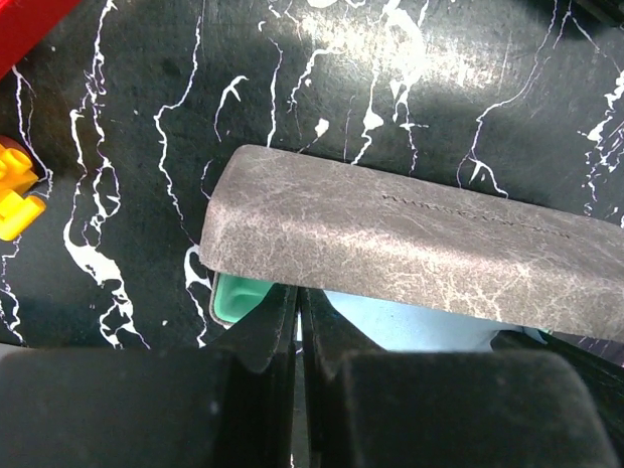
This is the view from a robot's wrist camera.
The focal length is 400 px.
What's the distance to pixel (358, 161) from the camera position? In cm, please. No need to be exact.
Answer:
17 cm
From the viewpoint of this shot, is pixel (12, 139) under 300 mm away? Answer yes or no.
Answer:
yes
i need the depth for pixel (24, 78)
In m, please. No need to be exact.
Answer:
0.15 m
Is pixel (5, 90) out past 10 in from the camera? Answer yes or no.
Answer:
no
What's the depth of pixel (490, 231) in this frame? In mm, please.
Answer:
115 mm
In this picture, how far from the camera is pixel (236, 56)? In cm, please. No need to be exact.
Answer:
15 cm
